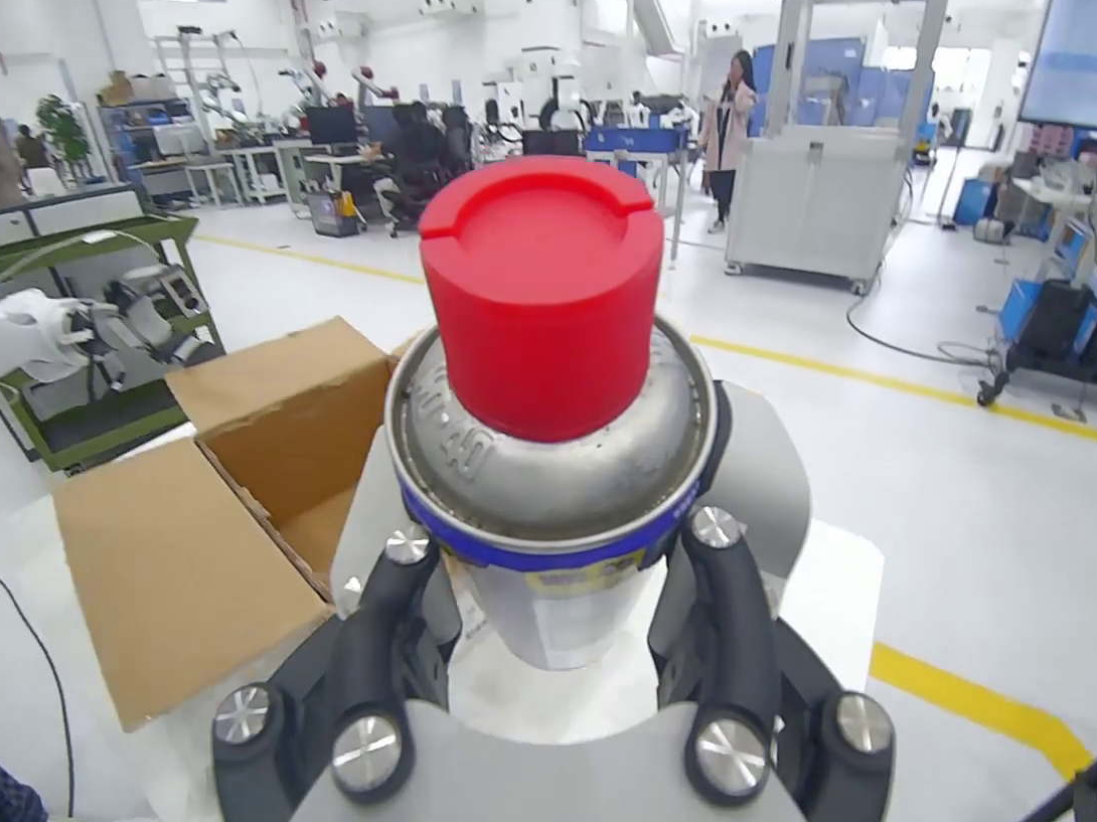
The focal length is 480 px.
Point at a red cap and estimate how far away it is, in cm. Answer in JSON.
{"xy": [538, 254], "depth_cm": 6.7}
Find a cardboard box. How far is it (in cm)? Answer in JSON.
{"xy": [198, 548], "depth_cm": 36.1}
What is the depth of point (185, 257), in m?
1.629
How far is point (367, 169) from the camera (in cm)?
440.7
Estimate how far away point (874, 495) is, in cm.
152.3
